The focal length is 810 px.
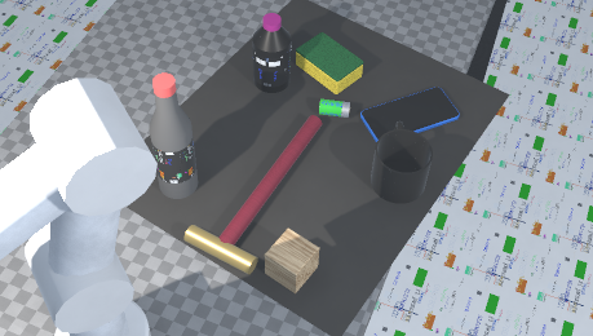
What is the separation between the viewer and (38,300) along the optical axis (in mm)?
1139

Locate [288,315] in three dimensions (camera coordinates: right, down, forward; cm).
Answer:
(-1.1, 20.4, 113.3)

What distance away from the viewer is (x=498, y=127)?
2.36 metres

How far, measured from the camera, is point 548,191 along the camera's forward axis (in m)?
2.22

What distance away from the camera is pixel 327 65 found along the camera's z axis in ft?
4.51

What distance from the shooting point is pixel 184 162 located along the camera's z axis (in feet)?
3.88

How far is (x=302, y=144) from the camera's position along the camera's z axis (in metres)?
1.29

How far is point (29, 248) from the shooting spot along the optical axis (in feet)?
3.07

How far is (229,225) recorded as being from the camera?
1193 millimetres

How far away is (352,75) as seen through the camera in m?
1.38
